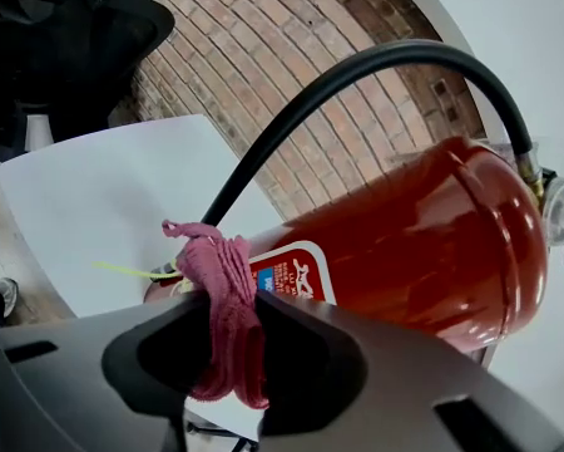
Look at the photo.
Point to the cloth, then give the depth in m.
(226, 295), 0.10 meters
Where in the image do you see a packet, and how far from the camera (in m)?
There isn't a packet in this view.
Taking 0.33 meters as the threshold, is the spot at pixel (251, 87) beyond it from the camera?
Yes.
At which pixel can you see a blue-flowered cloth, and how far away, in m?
I don't see the blue-flowered cloth anywhere in the frame.
